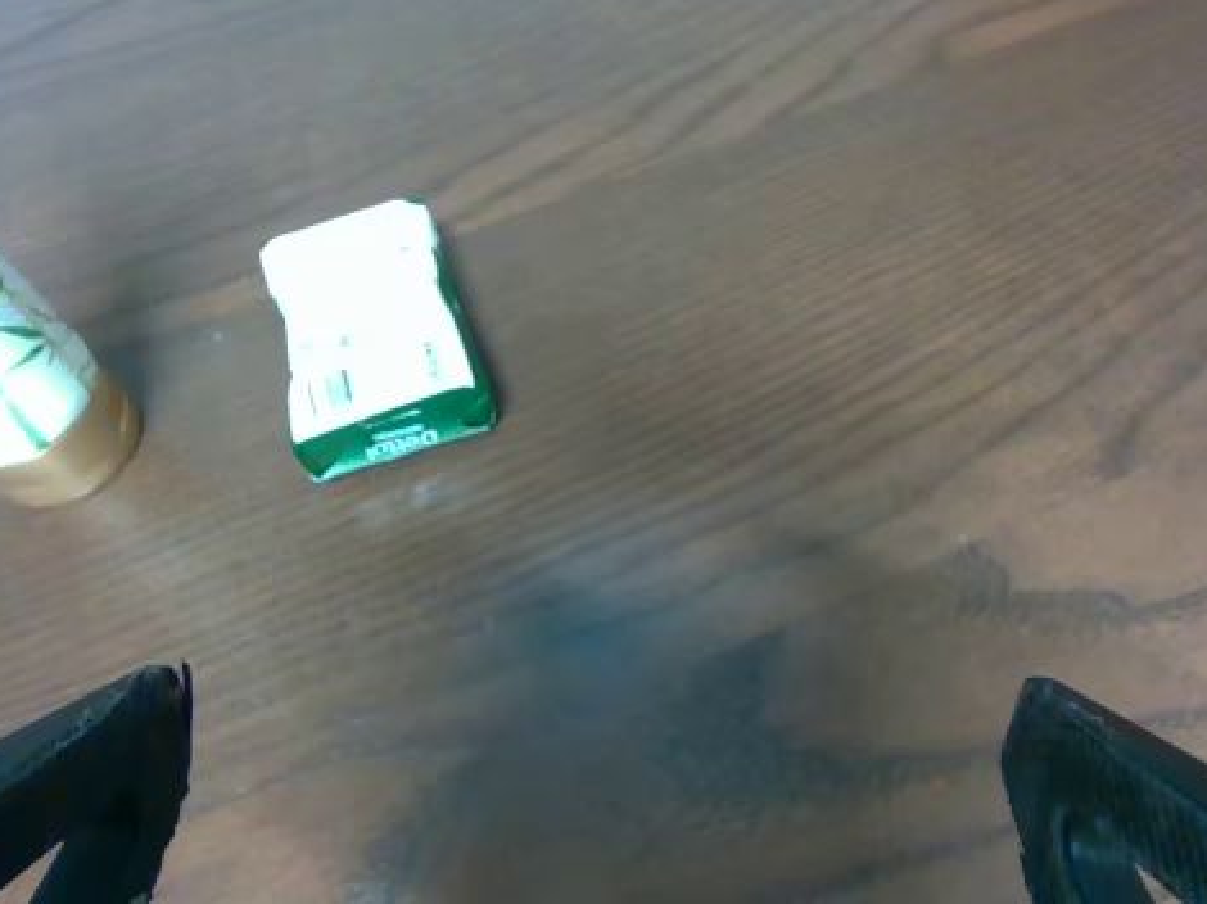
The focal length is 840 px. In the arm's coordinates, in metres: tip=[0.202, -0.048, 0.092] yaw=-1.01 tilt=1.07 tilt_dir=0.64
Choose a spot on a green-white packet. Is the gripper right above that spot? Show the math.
Green-white packet: at (386, 391)
Going straight down, the gripper lands at: (664, 887)
Error right in the picture ≈ -0.070 m
Error up in the picture ≈ 0.120 m
Picture right, in the arm's axes = (cos(yaw), sin(yaw)) = (cos(-1.01), sin(-1.01)) = (0.532, -0.847)
Picture up, in the arm's axes = (-sin(yaw), cos(yaw)) = (0.847, 0.532)
Move = error right × picture right + error up × picture up = -0.070 × (0.532, -0.847) + 0.120 × (0.847, 0.532) = (0.064, 0.123) m
Target = tip + move = (0.202, -0.048) + (0.064, 0.123) = (0.266, 0.075) m
Length of the move = √(0.064² + 0.123²) = 0.139 m
Lined up (within 0.02 m)? 0.139 ≥ 0.02, so no
